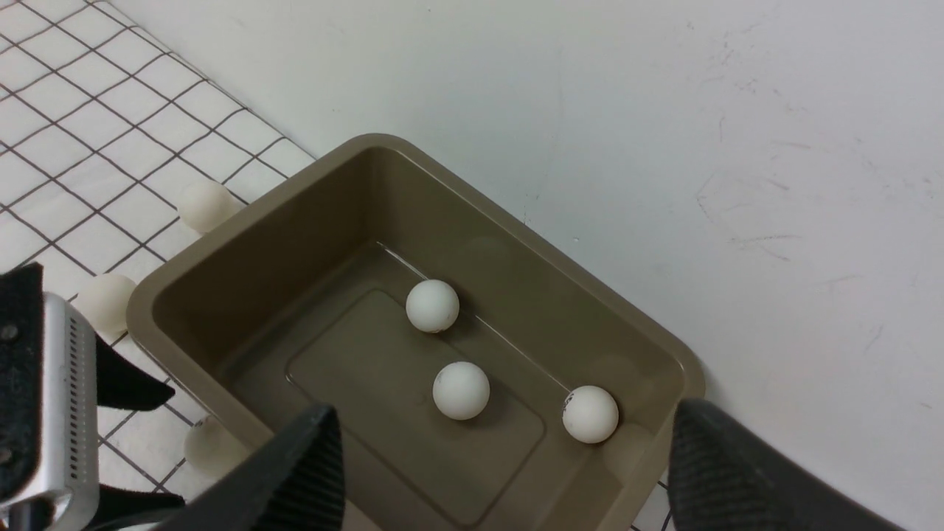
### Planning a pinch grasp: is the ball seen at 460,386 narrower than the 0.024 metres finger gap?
no

